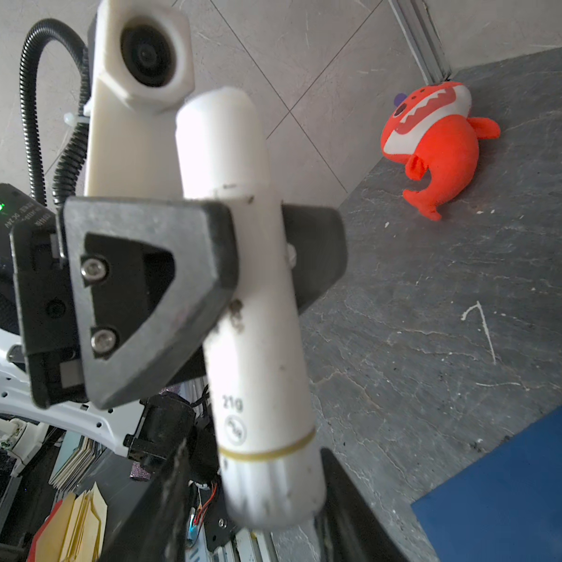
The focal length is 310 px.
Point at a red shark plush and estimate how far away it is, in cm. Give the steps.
Position in the image: (428, 139)
Edges: (394, 112), (473, 174)
Span in pixels = sqrt((473 - 394)^2 + (174 - 112)^2) = 100 px
Actual span: about 15.2 cm
Depth = focal length * actual span / span in pixels = 310 * 15.2 / 100 = 47.1 cm
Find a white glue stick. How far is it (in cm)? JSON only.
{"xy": [269, 457], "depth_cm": 6.7}
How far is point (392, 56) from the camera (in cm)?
64.7
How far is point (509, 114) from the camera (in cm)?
45.4
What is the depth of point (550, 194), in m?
0.347
